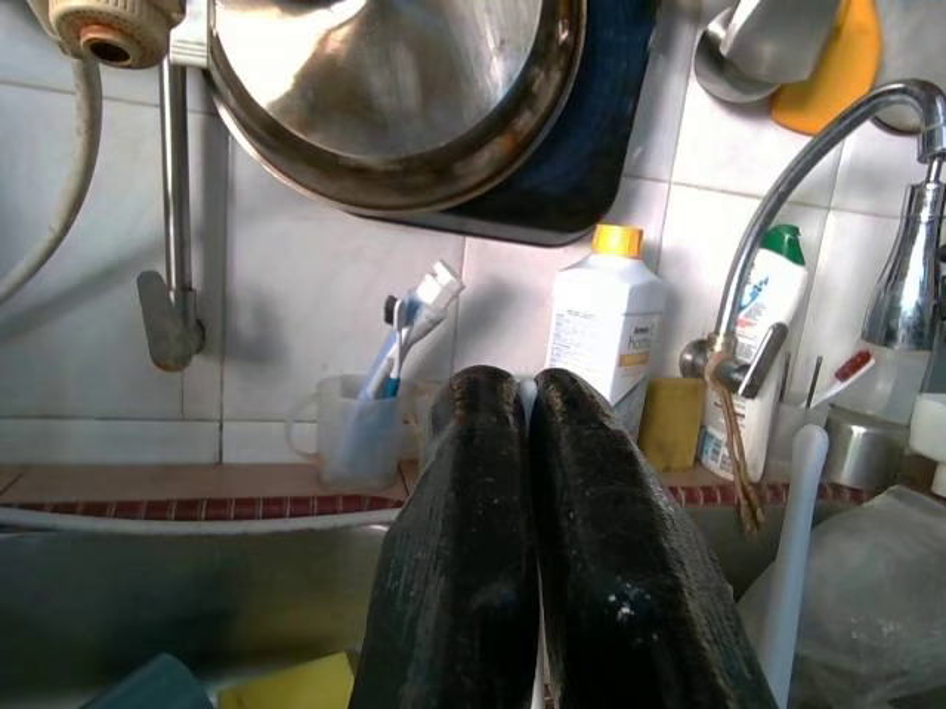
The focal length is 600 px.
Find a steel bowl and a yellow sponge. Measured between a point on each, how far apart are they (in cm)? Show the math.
Steel bowl: at (386, 107), depth ≈ 39.1 cm
Yellow sponge: at (320, 683), depth ≈ 42.4 cm
Gap in the image plane ≈ 40.3 cm
Depth gap = 42.4 - 39.1 = 3.3 cm
Total distance = sqrt(gap in the image plane^2 + depth gap^2) = sqrt(40.3^2 + 3.3^2) = 40.4 cm
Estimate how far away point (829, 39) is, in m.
0.531
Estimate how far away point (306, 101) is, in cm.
38.8
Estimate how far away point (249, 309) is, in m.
0.465
